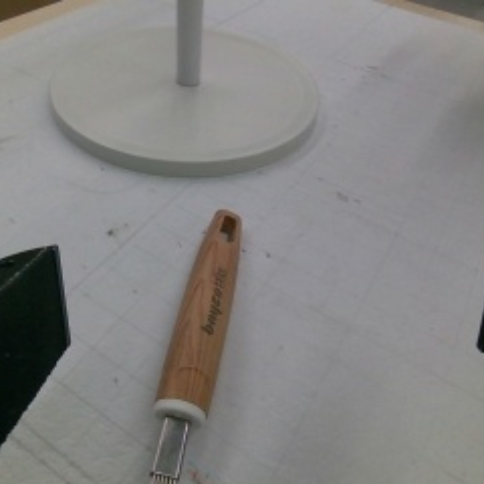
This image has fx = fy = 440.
Set the gripper width for the wooden handle: how wide is it, in meters?
Answer:
Just about 0.022 m.
